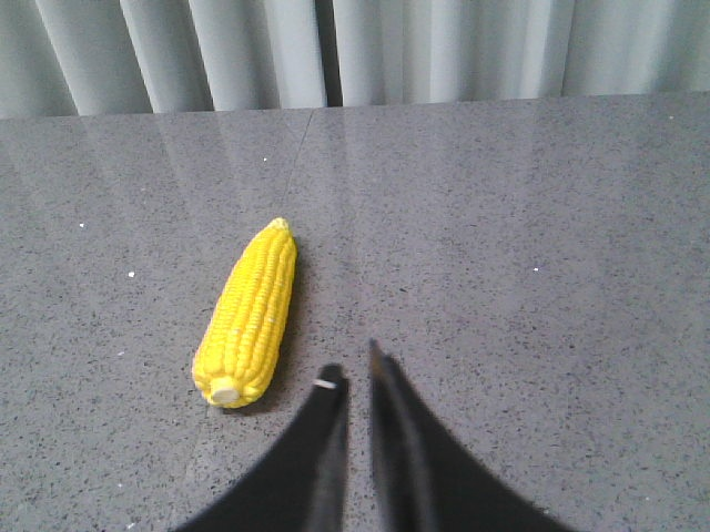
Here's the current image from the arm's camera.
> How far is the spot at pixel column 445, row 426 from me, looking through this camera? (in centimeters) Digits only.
9.3
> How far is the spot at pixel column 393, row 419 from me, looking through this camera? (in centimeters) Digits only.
11.7
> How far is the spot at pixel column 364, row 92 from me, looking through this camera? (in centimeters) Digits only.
71.5
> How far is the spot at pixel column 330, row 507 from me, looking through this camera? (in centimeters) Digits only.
8.8
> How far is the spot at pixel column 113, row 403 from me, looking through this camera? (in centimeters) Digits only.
35.9
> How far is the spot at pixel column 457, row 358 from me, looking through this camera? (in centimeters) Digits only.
36.7
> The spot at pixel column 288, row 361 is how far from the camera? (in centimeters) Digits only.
37.8
